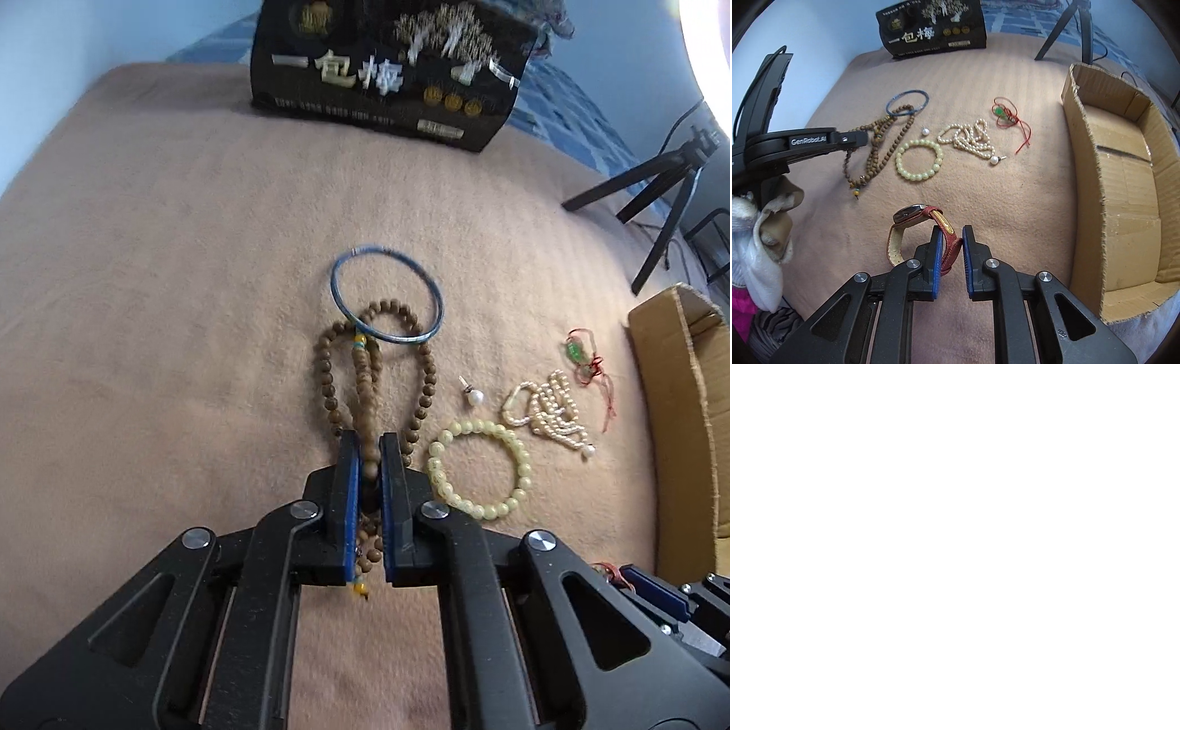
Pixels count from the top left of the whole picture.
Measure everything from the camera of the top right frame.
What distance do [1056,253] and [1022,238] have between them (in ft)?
0.124

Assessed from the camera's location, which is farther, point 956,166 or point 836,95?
point 836,95

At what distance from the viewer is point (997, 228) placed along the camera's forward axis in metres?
0.152

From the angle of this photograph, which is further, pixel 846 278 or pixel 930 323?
pixel 846 278

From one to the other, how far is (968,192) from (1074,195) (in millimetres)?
110

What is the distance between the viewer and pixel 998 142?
185 mm

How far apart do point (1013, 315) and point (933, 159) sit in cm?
17.5

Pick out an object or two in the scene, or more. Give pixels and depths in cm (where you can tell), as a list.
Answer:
- pearl stud (925, 131): 21.0 cm
- pearl necklace (970, 139)
- wristwatch (911, 213): 12.4 cm
- pale green bead bracelet (919, 159)
- green pendant (1005, 113): 19.5 cm
- open cardboard box (1124, 179)

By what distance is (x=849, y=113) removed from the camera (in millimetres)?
289

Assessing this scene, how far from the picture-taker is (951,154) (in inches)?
7.64

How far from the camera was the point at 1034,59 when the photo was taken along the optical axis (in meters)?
0.239

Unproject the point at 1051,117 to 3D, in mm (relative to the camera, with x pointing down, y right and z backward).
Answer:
(-89, 127, -184)

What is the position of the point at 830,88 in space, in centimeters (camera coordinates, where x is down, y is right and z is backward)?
(-31.6, -39.8, -38.6)

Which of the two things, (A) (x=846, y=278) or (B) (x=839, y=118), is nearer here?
(A) (x=846, y=278)

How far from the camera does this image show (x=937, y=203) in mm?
175

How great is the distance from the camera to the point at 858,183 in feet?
0.679

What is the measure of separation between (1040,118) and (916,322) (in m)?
0.276

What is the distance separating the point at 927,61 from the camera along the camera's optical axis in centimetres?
29.6
